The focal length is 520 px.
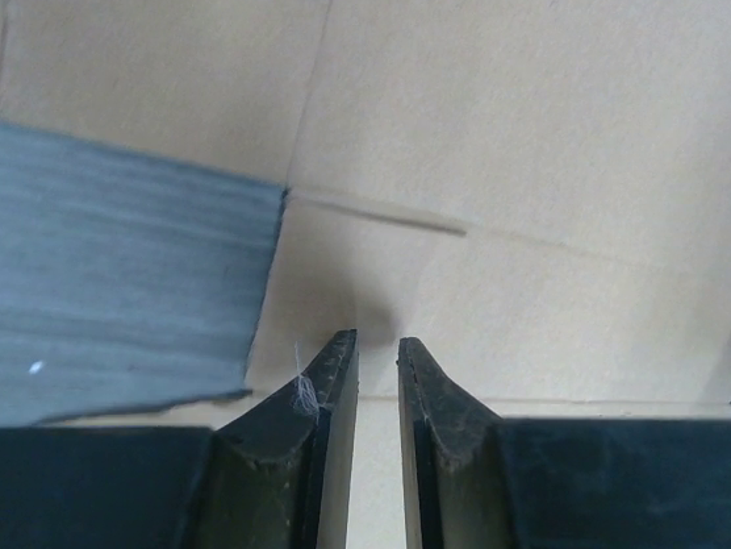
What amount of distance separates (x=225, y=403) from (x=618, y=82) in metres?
0.156

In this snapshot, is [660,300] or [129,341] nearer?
[129,341]

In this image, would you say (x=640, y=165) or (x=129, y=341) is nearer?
(x=129, y=341)

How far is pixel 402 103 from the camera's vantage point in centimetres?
13.6

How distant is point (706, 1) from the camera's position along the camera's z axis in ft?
0.534

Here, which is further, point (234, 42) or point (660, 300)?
point (660, 300)

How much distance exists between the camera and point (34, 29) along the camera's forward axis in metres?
0.102

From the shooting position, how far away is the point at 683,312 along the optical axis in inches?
8.56

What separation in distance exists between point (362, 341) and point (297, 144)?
0.207 ft

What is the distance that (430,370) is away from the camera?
109mm

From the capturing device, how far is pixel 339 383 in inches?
4.03

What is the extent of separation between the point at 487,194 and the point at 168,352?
10.1 centimetres

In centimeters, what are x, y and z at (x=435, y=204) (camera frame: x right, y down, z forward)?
(2.1, -2.0, 15.0)

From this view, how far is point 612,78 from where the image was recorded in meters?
0.159

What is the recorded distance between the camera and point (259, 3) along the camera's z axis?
0.376 feet

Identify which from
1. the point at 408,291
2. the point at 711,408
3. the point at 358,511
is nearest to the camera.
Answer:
the point at 408,291

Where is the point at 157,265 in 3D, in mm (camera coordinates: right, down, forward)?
(-51, -2, 127)

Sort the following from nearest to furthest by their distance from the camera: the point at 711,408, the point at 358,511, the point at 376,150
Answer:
the point at 376,150, the point at 358,511, the point at 711,408

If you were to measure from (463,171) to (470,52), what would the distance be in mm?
32

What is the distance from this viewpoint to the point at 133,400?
0.137 metres

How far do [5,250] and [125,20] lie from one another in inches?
2.19

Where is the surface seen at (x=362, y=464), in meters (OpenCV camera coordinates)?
(-0.001, 0.067, 0.180)

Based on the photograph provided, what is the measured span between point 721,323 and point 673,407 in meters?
0.046
